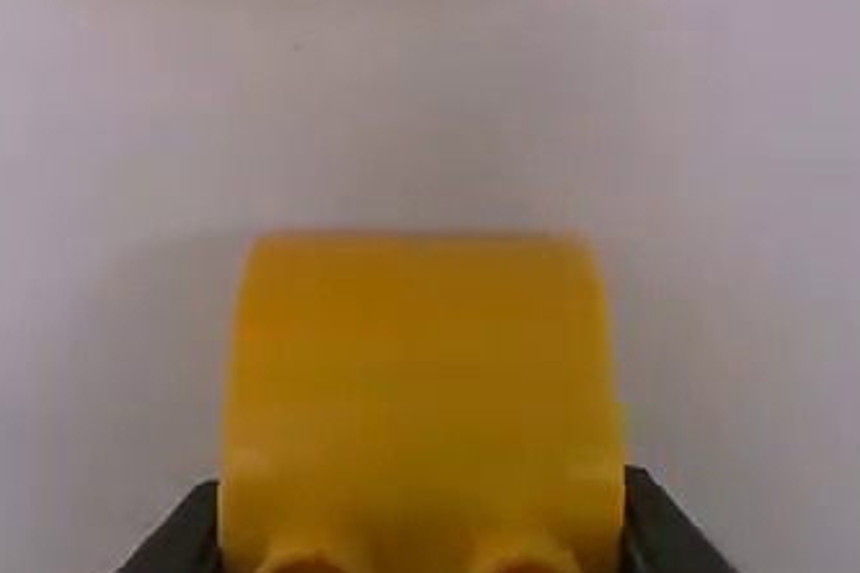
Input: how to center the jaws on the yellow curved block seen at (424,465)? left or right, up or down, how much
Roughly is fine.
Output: 0 cm to the left; 2 cm up
